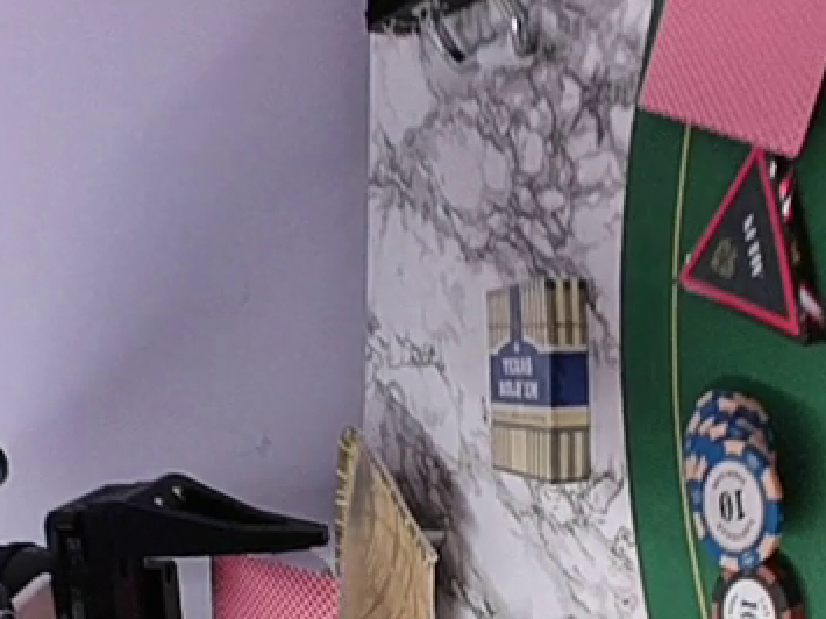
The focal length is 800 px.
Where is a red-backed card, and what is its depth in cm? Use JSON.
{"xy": [752, 17], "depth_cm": 20.9}
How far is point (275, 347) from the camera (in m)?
0.72
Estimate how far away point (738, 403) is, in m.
0.23
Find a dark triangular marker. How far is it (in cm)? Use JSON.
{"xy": [748, 264], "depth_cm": 22.0}
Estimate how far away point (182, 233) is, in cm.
67.4
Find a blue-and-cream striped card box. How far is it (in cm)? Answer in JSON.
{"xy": [536, 319], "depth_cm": 34.8}
